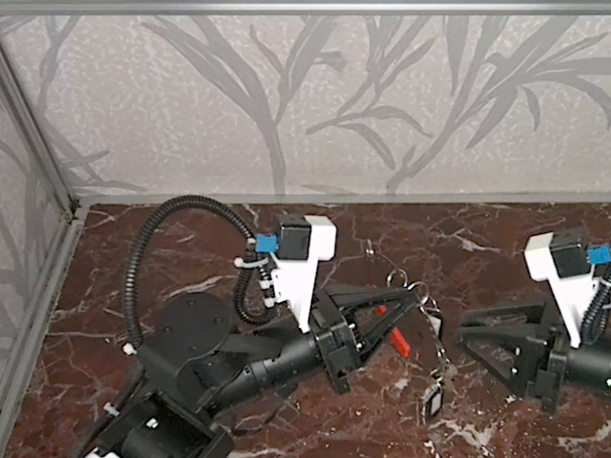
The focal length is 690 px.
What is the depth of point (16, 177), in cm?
113.3
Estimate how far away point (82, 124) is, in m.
1.156
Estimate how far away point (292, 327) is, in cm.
57.7
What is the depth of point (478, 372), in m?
1.016
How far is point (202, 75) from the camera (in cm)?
108.9
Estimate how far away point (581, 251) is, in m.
0.544
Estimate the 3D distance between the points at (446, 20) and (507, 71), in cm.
14.1
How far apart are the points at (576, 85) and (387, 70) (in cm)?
30.9
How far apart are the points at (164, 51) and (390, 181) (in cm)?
44.6
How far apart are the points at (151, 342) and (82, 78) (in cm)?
74.1
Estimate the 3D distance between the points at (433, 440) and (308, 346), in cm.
43.8
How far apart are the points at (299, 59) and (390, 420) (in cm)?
56.6
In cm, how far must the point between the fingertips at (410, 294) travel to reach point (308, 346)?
10.7
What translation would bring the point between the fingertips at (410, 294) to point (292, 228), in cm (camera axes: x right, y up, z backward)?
-9.9, 5.6, 6.9
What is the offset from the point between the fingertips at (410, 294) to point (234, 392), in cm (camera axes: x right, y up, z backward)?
-14.8, -7.7, 5.6
